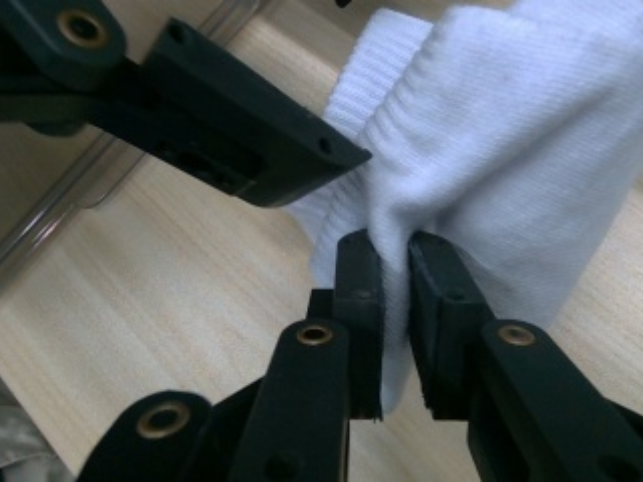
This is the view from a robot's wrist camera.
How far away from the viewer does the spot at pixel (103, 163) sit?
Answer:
about 170mm
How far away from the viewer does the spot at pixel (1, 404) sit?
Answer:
about 210mm
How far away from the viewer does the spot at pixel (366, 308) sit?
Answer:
about 72mm
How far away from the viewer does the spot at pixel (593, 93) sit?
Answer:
about 62mm
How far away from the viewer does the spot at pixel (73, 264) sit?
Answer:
about 163mm
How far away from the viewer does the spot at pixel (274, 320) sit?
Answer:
about 142mm
